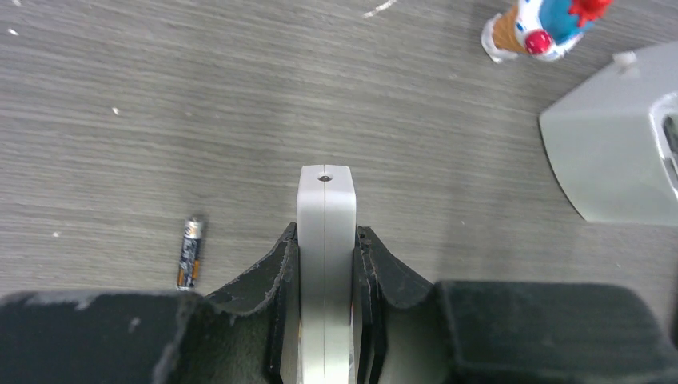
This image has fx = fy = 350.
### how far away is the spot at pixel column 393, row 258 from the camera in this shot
11.0 cm.

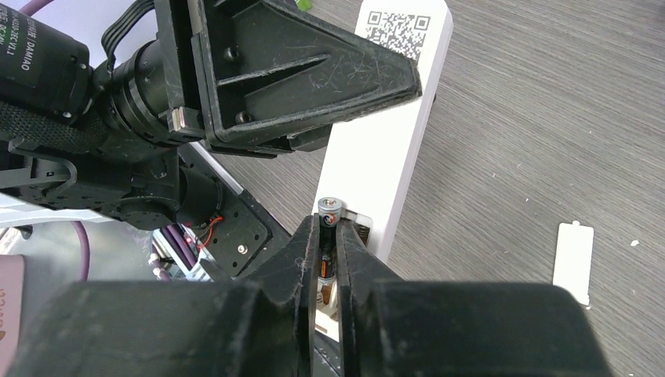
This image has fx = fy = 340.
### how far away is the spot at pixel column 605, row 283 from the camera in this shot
26.4 cm.

